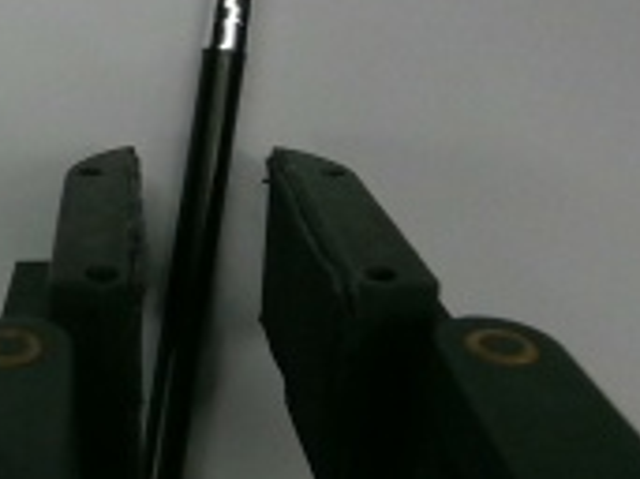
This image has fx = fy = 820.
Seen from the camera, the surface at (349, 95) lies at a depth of 11.7 centimetres.
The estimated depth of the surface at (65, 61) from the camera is 10.6 centimetres.
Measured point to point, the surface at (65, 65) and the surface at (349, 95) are 4.0 centimetres apart.
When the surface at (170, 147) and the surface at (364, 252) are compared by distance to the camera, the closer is the surface at (364, 252).
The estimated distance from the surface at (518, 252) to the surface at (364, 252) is 5.3 centimetres.
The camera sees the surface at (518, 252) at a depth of 12.5 centimetres.
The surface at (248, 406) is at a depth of 11.5 centimetres.
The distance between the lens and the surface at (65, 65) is 10.6 centimetres.
